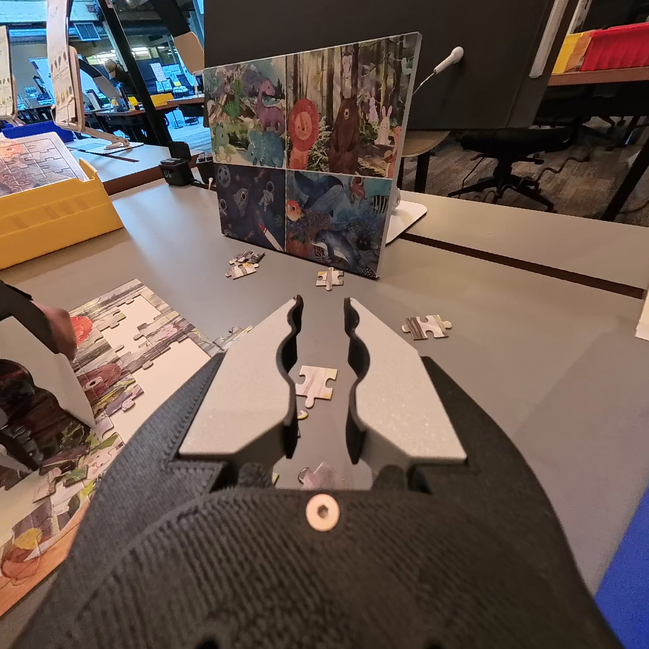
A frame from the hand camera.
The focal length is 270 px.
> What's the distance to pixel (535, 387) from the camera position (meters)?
around 0.217 m
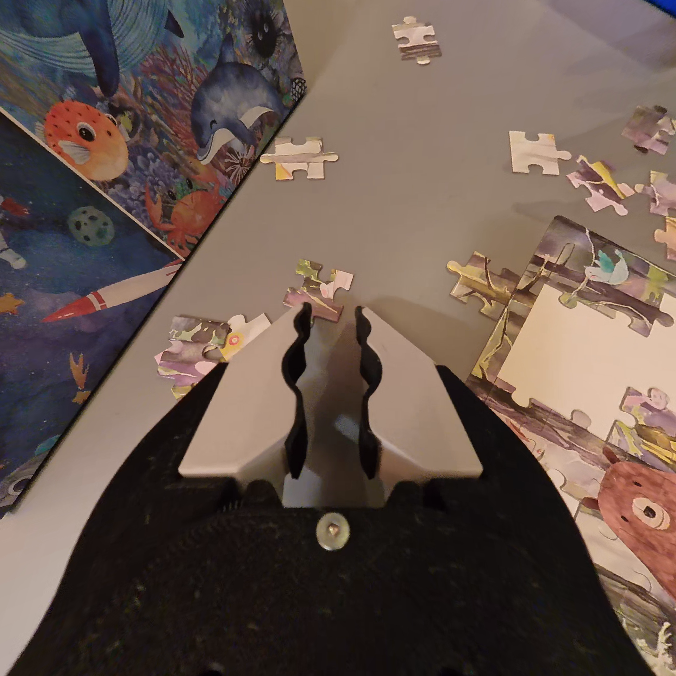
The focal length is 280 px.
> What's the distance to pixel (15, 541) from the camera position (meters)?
around 0.132 m
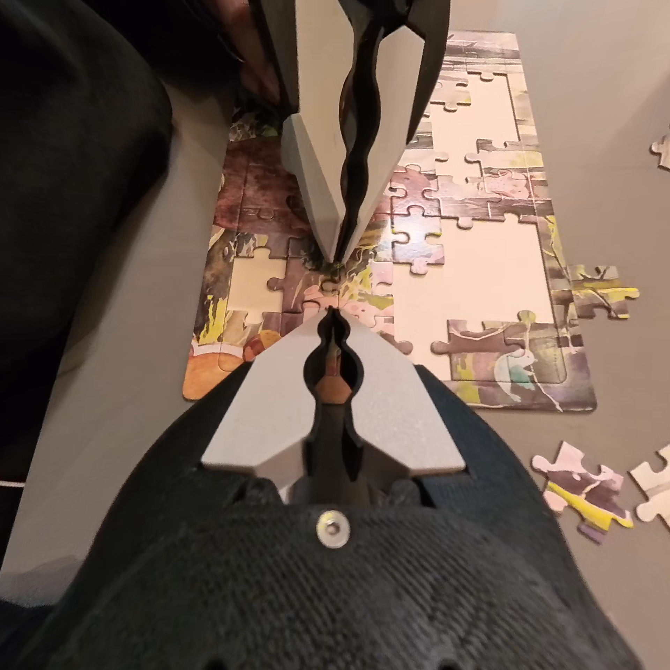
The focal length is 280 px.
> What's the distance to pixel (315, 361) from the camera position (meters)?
around 0.101 m
